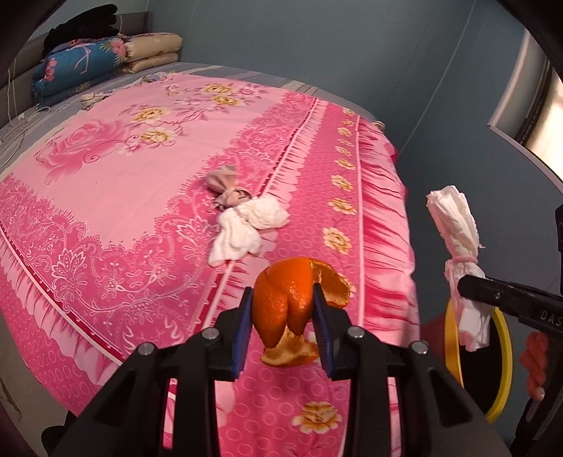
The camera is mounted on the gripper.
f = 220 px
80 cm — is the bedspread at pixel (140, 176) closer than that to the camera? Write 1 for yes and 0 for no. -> 1
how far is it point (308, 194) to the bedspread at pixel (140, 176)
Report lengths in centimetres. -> About 31.9 cm apart.
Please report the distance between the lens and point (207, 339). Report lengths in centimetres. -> 7.4 cm.
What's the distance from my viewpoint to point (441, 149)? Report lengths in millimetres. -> Its depth is about 880 mm.
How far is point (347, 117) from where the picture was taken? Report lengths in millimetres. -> About 732 mm.
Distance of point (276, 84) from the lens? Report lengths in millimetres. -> I'd say 1063 mm.
